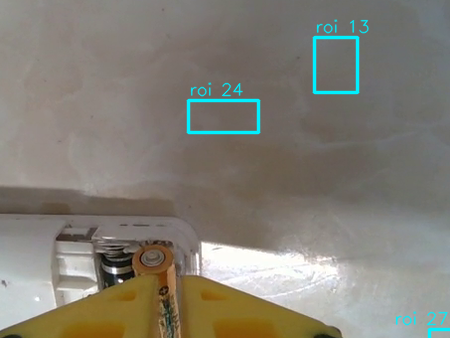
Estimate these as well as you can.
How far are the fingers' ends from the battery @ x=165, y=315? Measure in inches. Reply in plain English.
My estimate: 0.2 inches.
